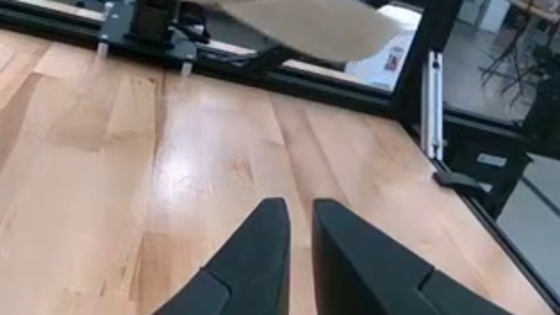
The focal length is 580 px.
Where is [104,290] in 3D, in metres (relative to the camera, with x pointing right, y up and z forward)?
(-0.106, -0.080, 0.345)

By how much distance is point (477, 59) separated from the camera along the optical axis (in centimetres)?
441.0

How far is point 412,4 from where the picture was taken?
787mm

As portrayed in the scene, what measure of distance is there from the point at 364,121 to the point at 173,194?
1.251ft

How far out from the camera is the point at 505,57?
4.340 meters

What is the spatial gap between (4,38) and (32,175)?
1.039 feet

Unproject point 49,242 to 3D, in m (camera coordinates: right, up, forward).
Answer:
(-0.149, -0.055, 0.367)

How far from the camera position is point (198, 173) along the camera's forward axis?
1.682ft

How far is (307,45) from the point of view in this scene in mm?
449

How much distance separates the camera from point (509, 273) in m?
0.525

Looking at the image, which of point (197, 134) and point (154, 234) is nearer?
point (154, 234)

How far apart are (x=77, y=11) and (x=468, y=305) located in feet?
2.654

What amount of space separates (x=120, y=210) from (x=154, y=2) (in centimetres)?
36.5

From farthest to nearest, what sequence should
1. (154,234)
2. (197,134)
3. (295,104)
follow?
(295,104), (197,134), (154,234)

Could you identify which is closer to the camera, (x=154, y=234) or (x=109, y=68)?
(x=154, y=234)

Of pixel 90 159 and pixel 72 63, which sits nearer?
pixel 90 159

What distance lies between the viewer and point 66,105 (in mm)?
554

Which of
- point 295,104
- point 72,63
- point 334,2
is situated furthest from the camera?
point 295,104

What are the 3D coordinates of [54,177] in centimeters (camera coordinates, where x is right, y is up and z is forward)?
(-17.4, -1.5, 43.5)

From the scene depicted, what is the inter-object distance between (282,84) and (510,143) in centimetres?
36.2

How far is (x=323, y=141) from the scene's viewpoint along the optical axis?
67.7 cm

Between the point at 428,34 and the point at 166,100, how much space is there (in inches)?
14.61

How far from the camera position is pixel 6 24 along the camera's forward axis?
69.9cm
